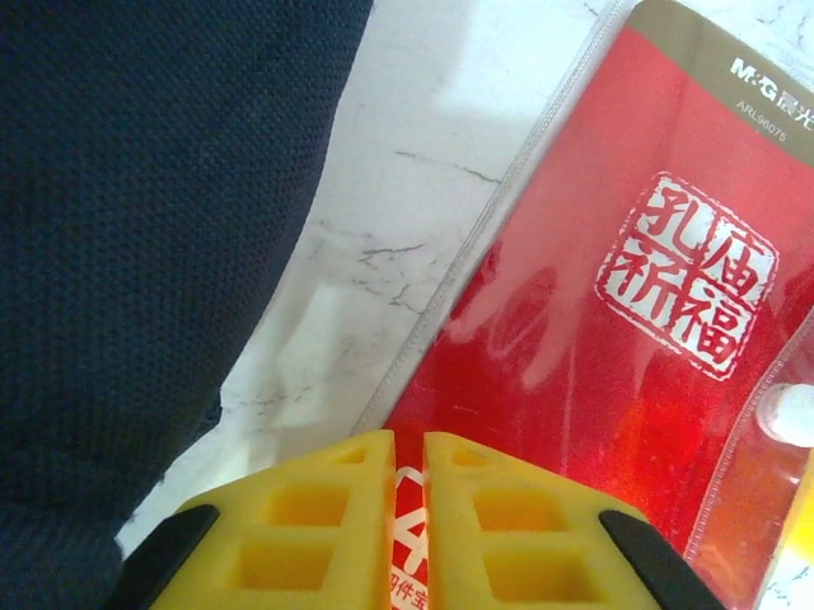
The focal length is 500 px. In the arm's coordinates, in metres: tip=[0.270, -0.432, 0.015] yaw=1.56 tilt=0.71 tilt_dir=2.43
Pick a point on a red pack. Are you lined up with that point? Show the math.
Red pack: pixel (608, 350)
Spot straight below the gripper: (407, 456)
Gap right in the image ≈ 0.056 m
Gap up in the image ≈ 0.019 m
Image right, in the arm's axes = (cos(yaw), sin(yaw)) = (cos(1.56), sin(1.56)) = (0.011, 1.000)
Image up, in the arm's axes = (-sin(yaw), cos(yaw)) = (-1.000, 0.011)
Move = gap right · image right + gap up · image up = 0.056 · (0.011, 1.000) + 0.019 · (-1.000, 0.011) = (-0.018, 0.056) m
Target = tip + move = (0.270, -0.432) + (-0.018, 0.056) = (0.252, -0.376) m
Distance to move = √((-0.018)² + 0.056²) = 0.059 m
Lined up (within 0.02 m)? 0.059 ≥ 0.02, so no
